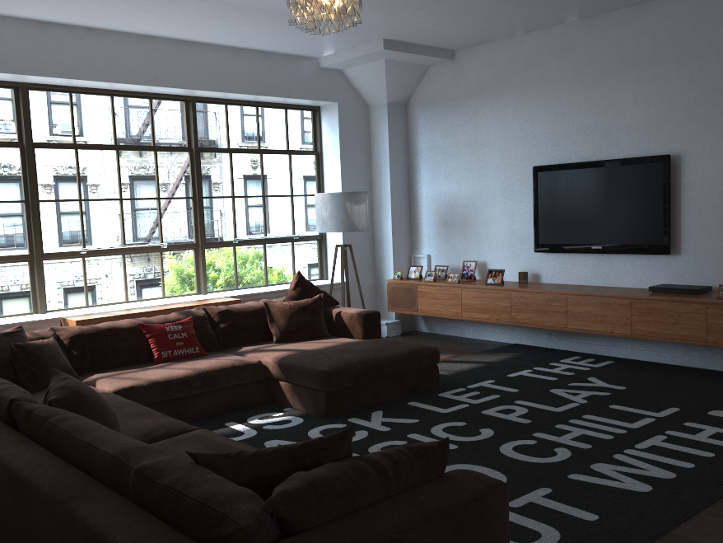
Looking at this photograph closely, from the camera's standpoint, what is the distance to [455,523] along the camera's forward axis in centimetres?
203

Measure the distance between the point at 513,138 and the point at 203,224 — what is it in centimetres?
315

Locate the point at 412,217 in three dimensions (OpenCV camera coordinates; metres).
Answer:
(0.57, -0.60, 8.25)

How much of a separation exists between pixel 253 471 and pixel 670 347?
487 cm

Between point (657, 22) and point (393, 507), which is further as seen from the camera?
point (657, 22)

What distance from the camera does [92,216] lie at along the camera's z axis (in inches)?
256

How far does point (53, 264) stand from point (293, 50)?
121 inches

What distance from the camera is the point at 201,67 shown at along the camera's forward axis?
6.79m

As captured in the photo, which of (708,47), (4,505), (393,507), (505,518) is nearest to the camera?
(393,507)

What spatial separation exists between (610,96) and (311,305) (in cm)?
314

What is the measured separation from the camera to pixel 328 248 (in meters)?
8.23

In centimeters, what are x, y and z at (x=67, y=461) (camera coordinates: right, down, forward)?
(-106, 68, 261)

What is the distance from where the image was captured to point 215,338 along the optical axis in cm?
580

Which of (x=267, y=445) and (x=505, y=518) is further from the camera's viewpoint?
(x=267, y=445)

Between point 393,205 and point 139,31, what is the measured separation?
3.17m

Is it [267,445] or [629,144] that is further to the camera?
[629,144]

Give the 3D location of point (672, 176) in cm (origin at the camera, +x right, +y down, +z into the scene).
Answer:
(255, -78, 601)

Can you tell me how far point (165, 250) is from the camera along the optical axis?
22.9ft

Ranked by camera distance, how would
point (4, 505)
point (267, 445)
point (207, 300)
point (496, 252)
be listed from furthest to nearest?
point (496, 252) > point (207, 300) > point (267, 445) > point (4, 505)

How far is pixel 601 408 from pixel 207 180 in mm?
4338

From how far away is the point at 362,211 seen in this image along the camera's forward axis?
7.32 meters

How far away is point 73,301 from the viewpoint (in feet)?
21.2

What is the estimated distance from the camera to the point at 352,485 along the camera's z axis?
6.72ft
